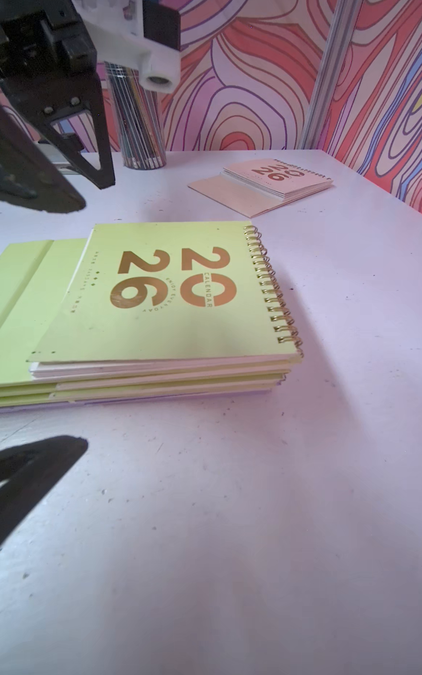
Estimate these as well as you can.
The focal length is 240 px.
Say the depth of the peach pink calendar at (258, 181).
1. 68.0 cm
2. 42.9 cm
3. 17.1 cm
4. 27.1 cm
2
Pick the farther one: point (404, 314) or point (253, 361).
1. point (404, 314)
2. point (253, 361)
1
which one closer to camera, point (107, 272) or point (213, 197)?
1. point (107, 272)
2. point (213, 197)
1
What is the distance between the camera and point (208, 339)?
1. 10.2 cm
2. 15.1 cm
2
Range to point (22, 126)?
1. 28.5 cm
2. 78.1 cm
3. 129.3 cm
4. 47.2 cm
1
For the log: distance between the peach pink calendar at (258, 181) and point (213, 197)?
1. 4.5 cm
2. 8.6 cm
2
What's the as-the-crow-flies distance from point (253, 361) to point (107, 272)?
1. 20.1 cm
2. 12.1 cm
2
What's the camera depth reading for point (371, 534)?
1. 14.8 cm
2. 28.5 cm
1
